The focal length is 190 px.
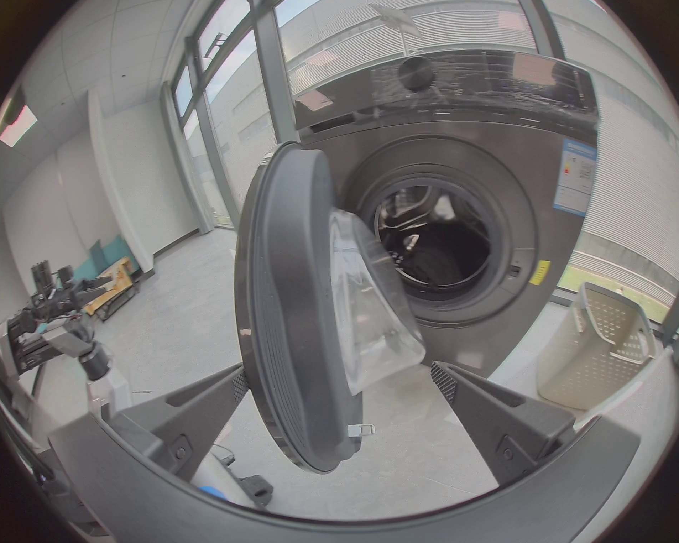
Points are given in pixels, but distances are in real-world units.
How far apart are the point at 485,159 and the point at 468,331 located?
0.39m

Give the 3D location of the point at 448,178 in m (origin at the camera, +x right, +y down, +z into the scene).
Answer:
(0.186, -0.158, 0.267)

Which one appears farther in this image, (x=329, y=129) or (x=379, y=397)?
(x=379, y=397)

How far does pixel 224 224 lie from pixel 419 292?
3.23 meters

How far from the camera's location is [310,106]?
0.31 meters

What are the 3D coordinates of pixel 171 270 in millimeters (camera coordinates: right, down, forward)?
(-2105, -3, 1822)

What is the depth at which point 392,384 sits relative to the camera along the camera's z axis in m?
0.57

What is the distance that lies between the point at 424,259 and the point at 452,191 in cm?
25.0

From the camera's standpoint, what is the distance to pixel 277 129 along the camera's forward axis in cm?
99.5

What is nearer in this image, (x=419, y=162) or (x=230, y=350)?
(x=419, y=162)

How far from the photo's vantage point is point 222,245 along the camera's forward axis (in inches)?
81.88

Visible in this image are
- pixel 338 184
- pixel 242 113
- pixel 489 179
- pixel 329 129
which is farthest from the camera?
pixel 242 113

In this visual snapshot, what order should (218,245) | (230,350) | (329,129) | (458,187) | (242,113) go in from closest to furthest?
(458,187) < (329,129) < (230,350) < (242,113) < (218,245)

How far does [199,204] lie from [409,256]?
3.44m

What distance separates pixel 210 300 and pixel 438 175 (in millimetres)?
1475

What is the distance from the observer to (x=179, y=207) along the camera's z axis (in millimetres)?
2564

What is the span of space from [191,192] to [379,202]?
342.9 cm

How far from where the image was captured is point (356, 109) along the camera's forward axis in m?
0.27

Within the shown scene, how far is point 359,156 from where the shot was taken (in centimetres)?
33.3

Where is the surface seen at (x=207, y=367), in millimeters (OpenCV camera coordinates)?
(-642, 468, 719)

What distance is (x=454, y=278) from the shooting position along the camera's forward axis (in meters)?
0.44

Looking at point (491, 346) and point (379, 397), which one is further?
point (379, 397)

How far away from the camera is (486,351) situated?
15.40 inches
